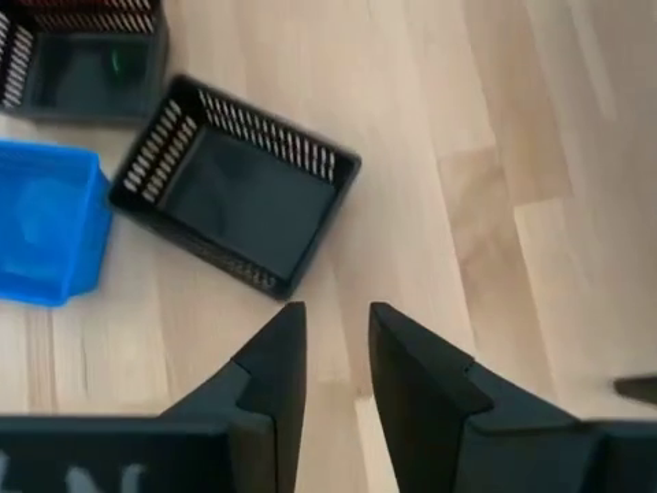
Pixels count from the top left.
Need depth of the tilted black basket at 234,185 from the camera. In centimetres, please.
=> 35.9 centimetres
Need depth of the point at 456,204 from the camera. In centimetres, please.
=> 34.9 centimetres
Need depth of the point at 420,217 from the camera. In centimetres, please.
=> 34.9 centimetres
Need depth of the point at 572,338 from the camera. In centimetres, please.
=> 33.0 centimetres
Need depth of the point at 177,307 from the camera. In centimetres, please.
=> 34.3 centimetres
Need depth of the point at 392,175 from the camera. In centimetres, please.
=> 35.5 centimetres
